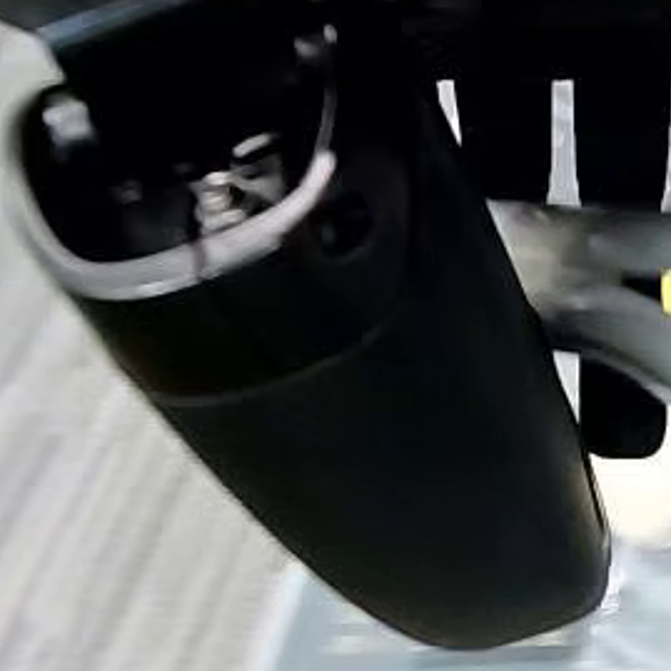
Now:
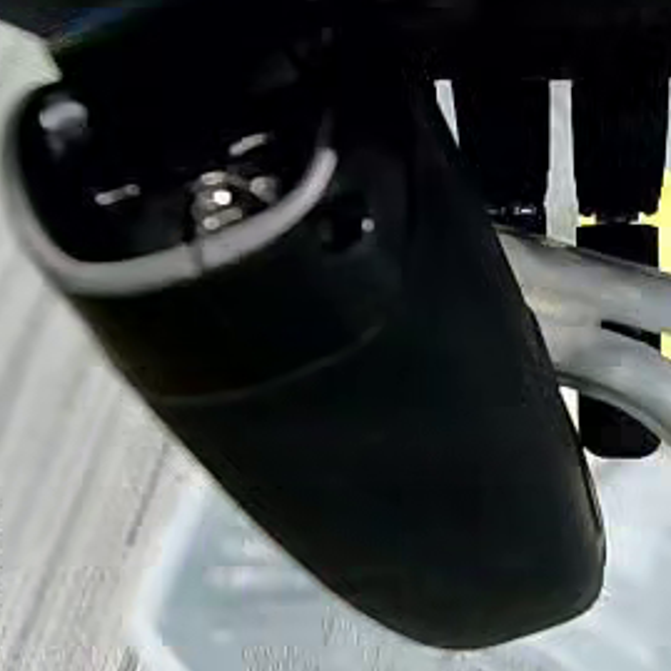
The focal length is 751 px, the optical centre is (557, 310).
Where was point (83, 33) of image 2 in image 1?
on the gripper
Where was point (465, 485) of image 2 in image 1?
on the gripper
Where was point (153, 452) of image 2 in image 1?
hidden
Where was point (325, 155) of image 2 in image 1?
on the gripper
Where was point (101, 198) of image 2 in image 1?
on the gripper
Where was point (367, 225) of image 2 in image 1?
on the gripper
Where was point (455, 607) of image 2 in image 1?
on the gripper
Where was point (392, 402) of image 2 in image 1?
on the gripper
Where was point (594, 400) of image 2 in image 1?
on the gripper
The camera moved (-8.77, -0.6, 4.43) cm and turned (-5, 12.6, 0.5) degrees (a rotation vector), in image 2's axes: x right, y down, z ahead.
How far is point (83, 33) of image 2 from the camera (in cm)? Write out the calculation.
In image 1: it moves with the camera, so can't triangulate
Depth ≈ 5.5 cm
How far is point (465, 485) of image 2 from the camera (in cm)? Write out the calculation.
In image 1: it moves with the camera, so can't triangulate
Depth ≈ 6.9 cm
